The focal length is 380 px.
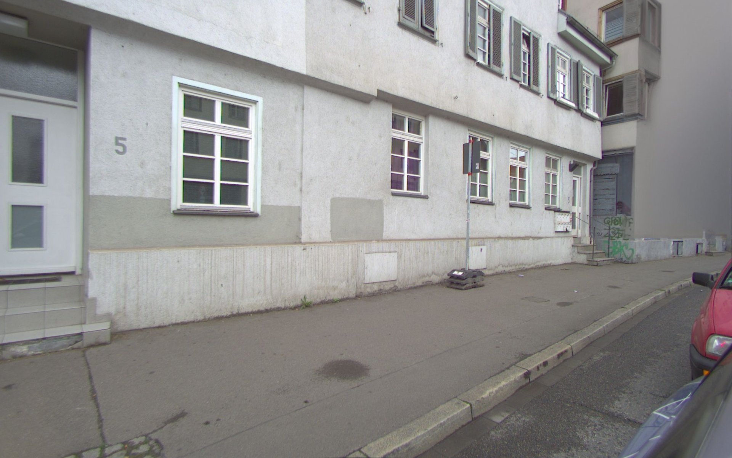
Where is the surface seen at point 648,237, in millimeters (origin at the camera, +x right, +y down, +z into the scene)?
(10357, 459, 13632)

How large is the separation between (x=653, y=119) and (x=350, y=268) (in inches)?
540

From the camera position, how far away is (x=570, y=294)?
23.9 feet

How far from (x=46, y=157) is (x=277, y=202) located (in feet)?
9.55

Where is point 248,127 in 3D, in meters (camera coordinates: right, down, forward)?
(-1.67, -1.37, 5.59)

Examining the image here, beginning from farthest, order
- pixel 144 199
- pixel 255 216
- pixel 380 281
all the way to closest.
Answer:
pixel 380 281
pixel 255 216
pixel 144 199

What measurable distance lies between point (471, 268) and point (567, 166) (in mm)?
6797

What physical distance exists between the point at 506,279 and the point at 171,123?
7301 mm

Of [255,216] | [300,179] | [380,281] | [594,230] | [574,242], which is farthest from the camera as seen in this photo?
[594,230]

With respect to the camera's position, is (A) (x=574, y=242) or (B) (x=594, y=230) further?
(B) (x=594, y=230)

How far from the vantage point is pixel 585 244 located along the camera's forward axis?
12593mm

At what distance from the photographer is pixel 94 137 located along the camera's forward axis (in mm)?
4345

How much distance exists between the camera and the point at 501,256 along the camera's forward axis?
382 inches

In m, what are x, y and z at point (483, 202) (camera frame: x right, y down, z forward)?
(3.02, -0.52, 9.35)

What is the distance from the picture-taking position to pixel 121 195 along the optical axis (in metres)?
4.49

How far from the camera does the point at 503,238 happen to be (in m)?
9.77

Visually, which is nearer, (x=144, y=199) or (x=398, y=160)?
(x=144, y=199)

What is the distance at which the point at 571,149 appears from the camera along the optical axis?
12234 millimetres

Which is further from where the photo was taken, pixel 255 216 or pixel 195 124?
pixel 255 216

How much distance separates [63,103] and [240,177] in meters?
2.32

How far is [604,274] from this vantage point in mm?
9741

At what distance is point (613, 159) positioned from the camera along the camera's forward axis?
45.4ft

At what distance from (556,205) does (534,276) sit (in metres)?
3.73
